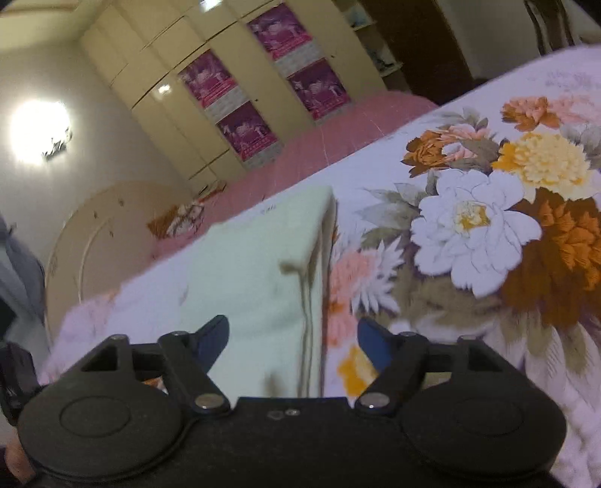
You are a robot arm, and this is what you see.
* **the point at 97,281 camera depth (meters):** 1.29
* **the point at 80,208 / the point at 415,74 distance (meters):** 3.15
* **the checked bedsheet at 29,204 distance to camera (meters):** Not in this picture.
* **depth to the floral bedsheet at 488,233 (meters):** 0.18
